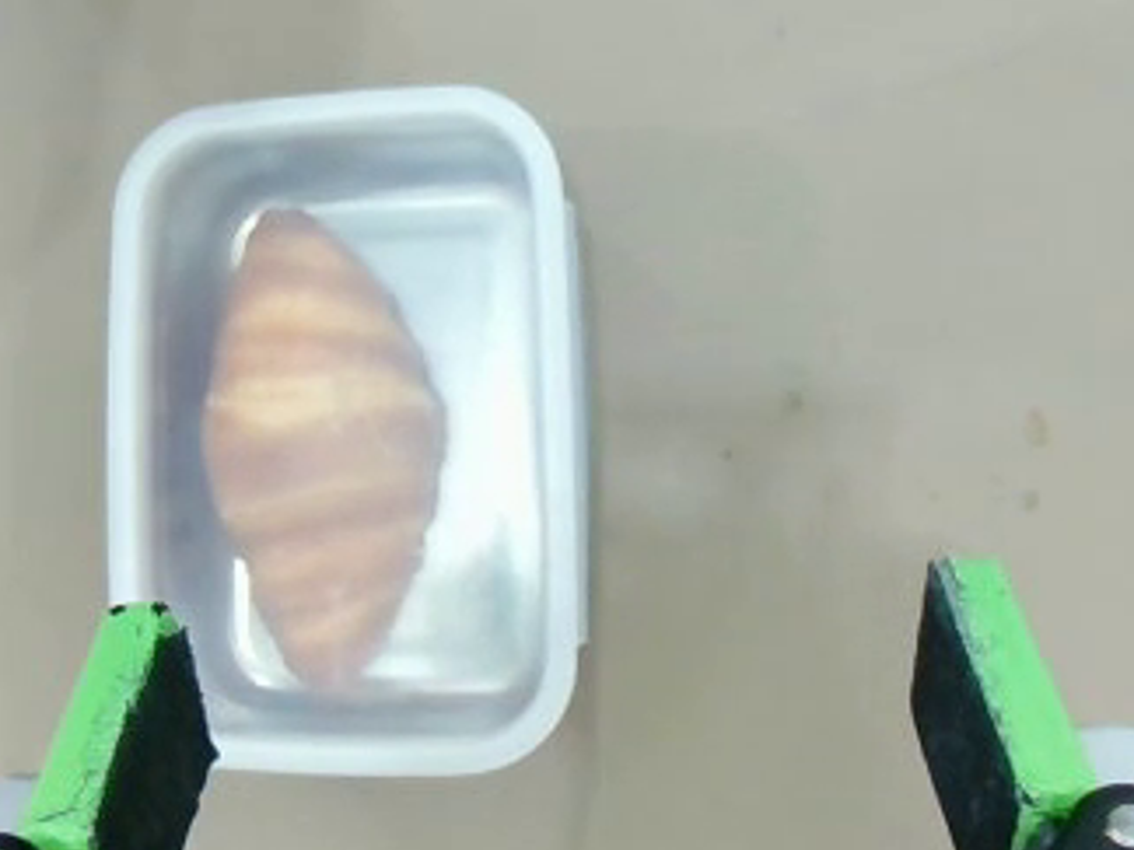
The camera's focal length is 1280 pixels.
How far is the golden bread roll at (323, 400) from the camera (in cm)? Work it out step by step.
Actual span ≈ 13.9 cm
Edges: (323, 229), (323, 687)
Span in pixels = 687 - 229 = 458 px
Depth = focal length · actual span / span in pixels = 1280 · 13.9 / 458 = 38.8 cm
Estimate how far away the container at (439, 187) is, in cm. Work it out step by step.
Actual span ≈ 19.4 cm
Edges: (348, 96), (348, 771)
Span in pixels = 771 - 96 = 675 px
Depth = focal length · actual span / span in pixels = 1280 · 19.4 / 675 = 36.8 cm
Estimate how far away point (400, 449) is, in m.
0.370
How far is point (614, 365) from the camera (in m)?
0.398
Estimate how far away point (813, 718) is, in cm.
37.6
